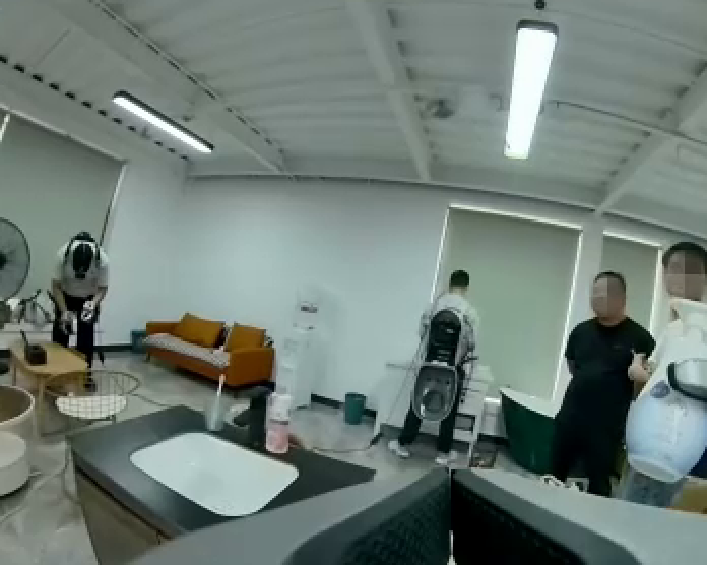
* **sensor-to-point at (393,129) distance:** 8.8 feet
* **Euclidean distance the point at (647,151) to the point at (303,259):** 11.5 feet
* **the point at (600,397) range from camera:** 3.7 feet
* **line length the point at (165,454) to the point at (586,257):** 11.7 feet
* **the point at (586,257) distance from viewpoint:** 8.6 feet
